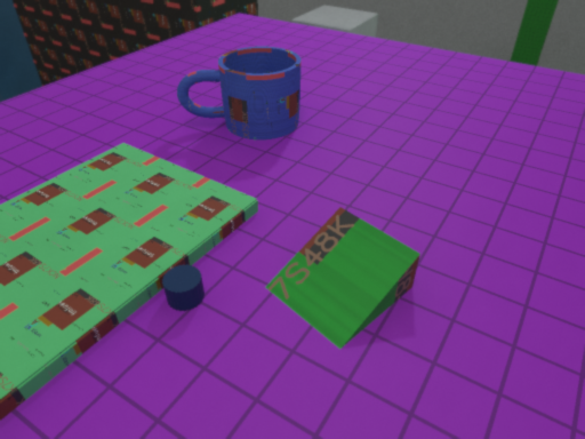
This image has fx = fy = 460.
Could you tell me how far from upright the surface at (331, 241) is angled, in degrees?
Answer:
approx. 67°
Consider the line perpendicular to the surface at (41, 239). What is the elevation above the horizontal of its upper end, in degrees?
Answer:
approx. 90°
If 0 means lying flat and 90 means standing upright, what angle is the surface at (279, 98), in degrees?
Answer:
approx. 89°
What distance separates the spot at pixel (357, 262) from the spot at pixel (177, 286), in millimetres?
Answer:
approx. 101 mm
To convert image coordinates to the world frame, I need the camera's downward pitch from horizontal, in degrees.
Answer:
approx. 38°
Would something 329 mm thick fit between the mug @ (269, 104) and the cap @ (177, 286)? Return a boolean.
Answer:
false
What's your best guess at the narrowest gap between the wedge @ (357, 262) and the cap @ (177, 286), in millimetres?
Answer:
approx. 35 mm
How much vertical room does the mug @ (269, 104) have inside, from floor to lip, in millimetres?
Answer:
approx. 57 mm
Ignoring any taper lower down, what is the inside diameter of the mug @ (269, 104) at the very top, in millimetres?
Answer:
approx. 64 mm
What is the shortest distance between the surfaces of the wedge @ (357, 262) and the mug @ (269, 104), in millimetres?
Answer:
approx. 143 mm
